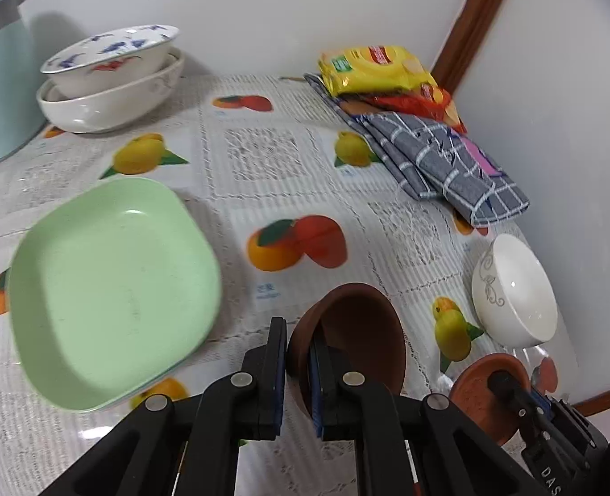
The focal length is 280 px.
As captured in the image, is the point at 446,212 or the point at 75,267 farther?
the point at 446,212

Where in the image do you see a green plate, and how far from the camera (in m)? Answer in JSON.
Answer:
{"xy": [112, 290], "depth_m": 0.146}

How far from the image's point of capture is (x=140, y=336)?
13.8cm

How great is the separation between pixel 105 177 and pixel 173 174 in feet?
0.223

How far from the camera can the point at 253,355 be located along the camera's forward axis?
0.314ft

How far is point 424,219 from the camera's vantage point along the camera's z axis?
0.285 meters

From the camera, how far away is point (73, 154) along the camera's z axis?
0.683ft

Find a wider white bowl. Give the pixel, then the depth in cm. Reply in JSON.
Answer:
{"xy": [107, 102], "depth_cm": 18.9}

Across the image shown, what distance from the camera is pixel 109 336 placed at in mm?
131

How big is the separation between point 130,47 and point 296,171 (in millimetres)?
320

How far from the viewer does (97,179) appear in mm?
194

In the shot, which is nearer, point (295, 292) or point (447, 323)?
point (295, 292)

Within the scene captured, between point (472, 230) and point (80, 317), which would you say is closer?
point (80, 317)

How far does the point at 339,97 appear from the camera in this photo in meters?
0.392

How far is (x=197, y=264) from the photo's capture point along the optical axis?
15.6 cm

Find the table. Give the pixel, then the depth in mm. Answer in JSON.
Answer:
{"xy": [281, 156], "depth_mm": 281}

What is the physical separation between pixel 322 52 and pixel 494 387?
21.80 inches

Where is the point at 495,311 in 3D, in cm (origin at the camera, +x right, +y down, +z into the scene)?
(16.9, 5.4, 19.6)

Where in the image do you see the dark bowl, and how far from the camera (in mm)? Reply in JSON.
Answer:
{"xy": [357, 334], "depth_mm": 130}

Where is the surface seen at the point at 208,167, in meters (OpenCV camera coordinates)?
(-0.091, -0.077, 0.242)

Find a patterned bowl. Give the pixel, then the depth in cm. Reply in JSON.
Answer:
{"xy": [109, 60], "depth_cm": 16.5}

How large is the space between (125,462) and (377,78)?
1.553 feet
